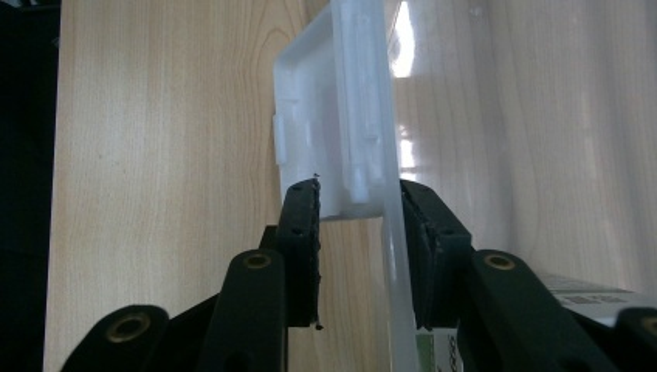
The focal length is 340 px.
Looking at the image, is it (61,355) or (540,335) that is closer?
(540,335)

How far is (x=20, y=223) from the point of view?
19.9cm

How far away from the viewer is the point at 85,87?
19.0 cm

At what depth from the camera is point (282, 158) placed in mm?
168

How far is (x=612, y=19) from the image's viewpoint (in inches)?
7.44

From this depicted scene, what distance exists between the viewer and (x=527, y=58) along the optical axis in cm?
18.7

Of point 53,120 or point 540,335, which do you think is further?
point 53,120

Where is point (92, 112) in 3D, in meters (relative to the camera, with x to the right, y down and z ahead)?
(-0.133, -0.041, 0.188)

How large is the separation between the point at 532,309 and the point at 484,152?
0.140 m

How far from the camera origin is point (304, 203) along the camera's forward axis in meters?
0.091

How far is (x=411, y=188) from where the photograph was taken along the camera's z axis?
9.4 centimetres

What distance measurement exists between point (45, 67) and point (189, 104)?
0.361ft

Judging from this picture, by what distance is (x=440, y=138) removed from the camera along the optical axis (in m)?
0.182

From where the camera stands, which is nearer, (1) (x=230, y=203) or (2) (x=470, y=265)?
(2) (x=470, y=265)

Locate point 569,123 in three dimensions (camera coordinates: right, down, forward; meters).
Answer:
(0.132, -0.034, 0.182)

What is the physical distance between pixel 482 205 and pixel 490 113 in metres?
0.051

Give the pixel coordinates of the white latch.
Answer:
(333, 117)

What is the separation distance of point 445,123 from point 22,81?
0.857 feet
